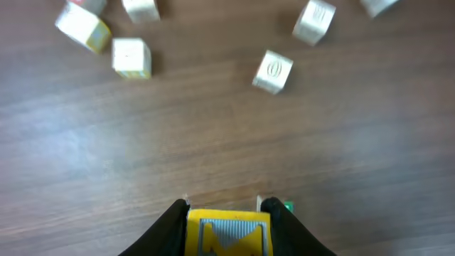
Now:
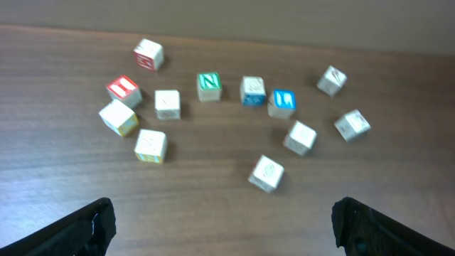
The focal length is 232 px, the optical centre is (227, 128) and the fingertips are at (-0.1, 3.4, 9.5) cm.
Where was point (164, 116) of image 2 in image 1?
[139, 18]
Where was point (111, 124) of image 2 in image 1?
[76, 38]
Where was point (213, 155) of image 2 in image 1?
[208, 59]
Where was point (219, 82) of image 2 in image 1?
out of view
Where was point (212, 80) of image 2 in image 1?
out of view
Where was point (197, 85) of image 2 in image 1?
out of view
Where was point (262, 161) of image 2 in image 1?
[266, 58]
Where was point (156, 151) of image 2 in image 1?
[137, 64]
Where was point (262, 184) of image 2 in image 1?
[268, 85]
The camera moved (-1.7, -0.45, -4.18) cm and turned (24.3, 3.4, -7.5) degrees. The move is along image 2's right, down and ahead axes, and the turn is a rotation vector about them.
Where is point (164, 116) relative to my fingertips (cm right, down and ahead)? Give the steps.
Match in image 1: (139, 18)
Lens distortion: small
Corrected for the turn = (139, 18) rotated by (-24.3, -3.4, 7.5) degrees = (141, 112)
Disparity in x = 141 - 164 = -23 px
Pixels from centre = 141 - 227 = -86 px
Depth = (focal length × move right - pixels from centre × move ahead) / disparity = (232 × (-1.7) - (-86) × (-4.18)) / (-23) = (-394.4 - 359.48) / (-23) = -753.88 / (-23) = 32.8 cm
Right of the camera = (x - centre x) × depth / focal length = (164 - 227) × 32.8 / 232 = -8.9 cm
Down from the camera = (y - centre y) × depth / focal length = (116 - 128) × 32.8 / 232 = -1.7 cm
Offset = (right, down, depth) - fingertips = (-8.9, -1.7, 32.8) - (-0.1, 3.4, 9.5) = (-8.8, -5.1, 23.3) cm
Is that point where the fingertips would close? no
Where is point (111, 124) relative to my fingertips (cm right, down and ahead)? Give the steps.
Match in image 1: (76, 38)
Lens distortion: small
Corrected for the turn = (76, 38) rotated by (-24.3, -3.4, 7.5) degrees = (76, 120)
Disparity in x = 76 - 111 = -35 px
Pixels from centre = 76 - 227 = -151 px
Depth = (focal length × move right - pixels from centre × move ahead) / disparity = (232 × (-1.7) - (-151) × (-4.18)) / (-35) = (-394.4 - 631.18) / (-35) = -1025.58 / (-35) = 29.3 cm
Right of the camera ≈ -14.8 cm
Down from the camera ≈ -0.6 cm
Offset = (right, down, depth) - fingertips = (-14.8, -0.6, 29.3) - (-0.1, 3.4, 9.5) = (-14.7, -4.0, 19.8) cm
Is that point where the fingertips would close? no
